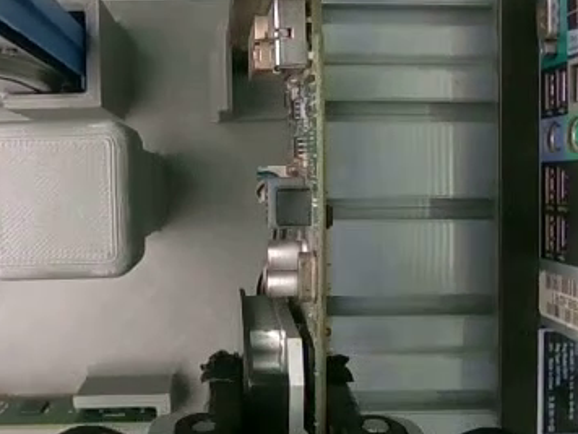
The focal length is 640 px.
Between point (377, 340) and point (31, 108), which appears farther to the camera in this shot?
point (377, 340)

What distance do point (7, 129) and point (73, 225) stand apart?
21mm

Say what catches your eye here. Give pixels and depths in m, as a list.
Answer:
- holder tray (179,278): 0.262 m
- gpu (294,197): 0.145 m

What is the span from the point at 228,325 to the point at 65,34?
0.132 metres

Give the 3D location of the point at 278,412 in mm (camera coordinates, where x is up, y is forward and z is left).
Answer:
(-38, 126, 2)

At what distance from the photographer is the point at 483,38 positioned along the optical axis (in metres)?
0.267

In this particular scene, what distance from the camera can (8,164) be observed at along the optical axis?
0.367ft

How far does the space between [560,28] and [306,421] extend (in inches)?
7.05

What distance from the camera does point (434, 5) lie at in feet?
0.868

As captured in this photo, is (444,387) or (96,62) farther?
(444,387)

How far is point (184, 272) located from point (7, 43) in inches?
5.12

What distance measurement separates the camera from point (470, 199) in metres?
0.271

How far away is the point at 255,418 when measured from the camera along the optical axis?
0.126 metres

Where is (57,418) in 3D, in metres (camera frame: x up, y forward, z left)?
(-0.075, 0.236, 0.087)

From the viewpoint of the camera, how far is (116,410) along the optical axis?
0.787ft

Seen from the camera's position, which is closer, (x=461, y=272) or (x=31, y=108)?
(x=31, y=108)

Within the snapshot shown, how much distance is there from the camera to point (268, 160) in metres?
0.262

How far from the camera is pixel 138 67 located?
25.3cm
